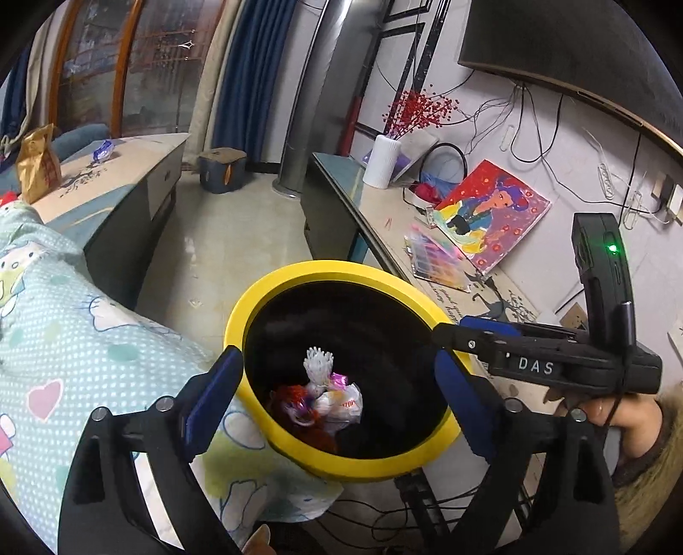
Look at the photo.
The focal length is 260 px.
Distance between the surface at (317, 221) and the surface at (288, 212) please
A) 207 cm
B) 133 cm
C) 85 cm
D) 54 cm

D)

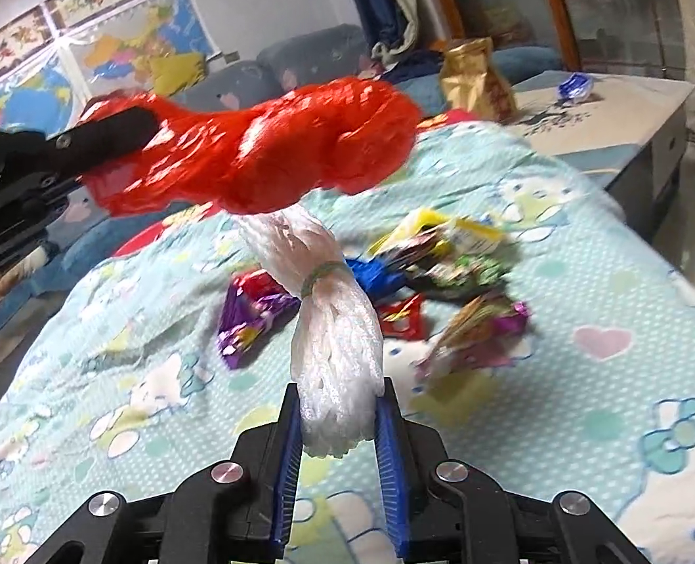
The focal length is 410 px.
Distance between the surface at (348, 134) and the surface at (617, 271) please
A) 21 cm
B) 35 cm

A)

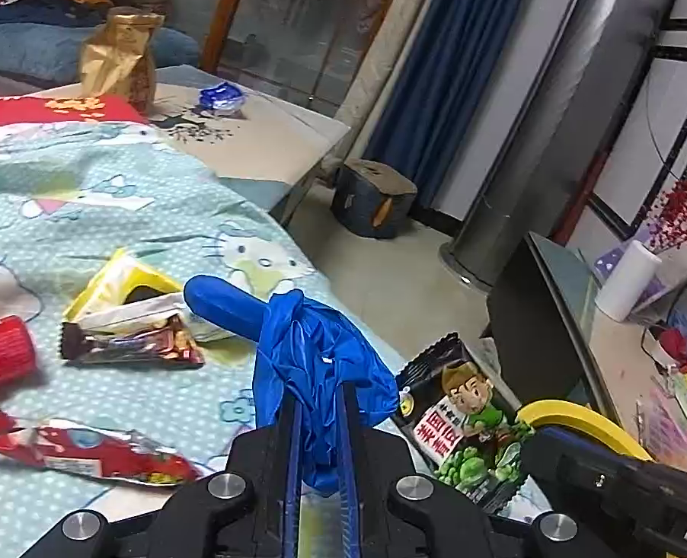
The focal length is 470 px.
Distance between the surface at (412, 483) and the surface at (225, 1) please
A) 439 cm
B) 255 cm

B)

